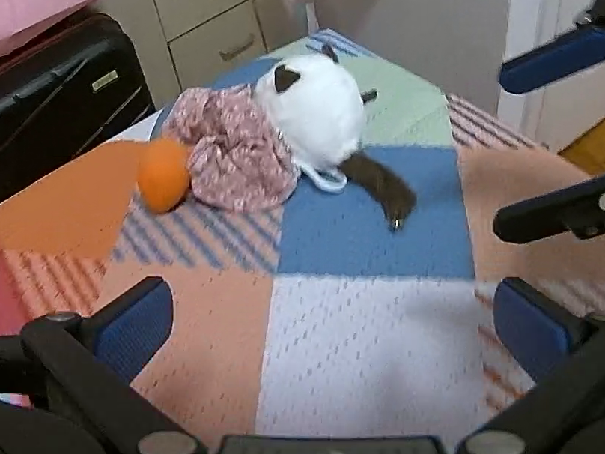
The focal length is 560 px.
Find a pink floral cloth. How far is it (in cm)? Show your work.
Pixel: (239, 162)
Endpoints: (189, 170), (273, 125)
Size in pixels = √((273 − 189)² + (170 − 125)²) = 95 px
True size ≈ 6.3 cm
Depth = focal length × true size / size in pixels = 560 × 6.3 / 95 = 37.1 cm
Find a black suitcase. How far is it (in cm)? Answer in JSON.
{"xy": [36, 109], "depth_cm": 78.1}
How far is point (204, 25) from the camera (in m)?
1.232
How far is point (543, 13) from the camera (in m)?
0.904
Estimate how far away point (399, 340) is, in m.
0.296
